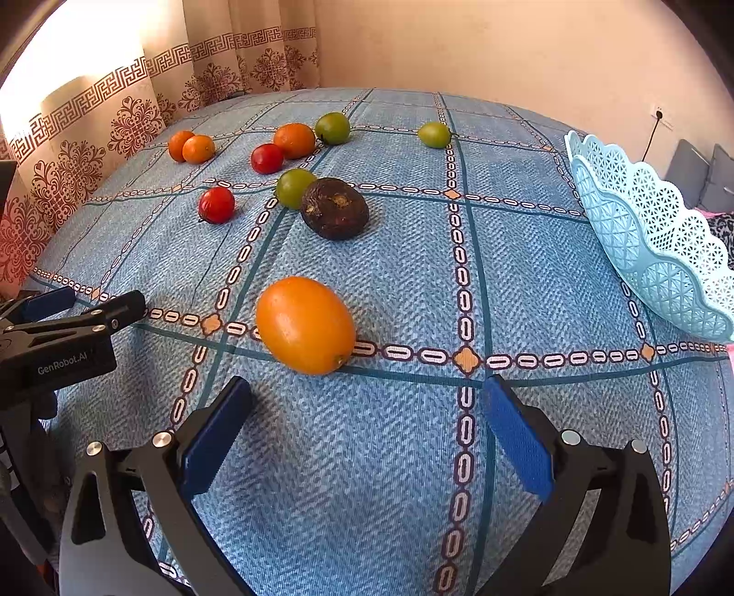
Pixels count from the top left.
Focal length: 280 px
Verify: width of the dark wrinkled avocado at 335,209 > 30 millimetres? Return a boolean.

True

which one is more distant the green round fruit at 294,187 or the large oval orange fruit at 305,324

The green round fruit

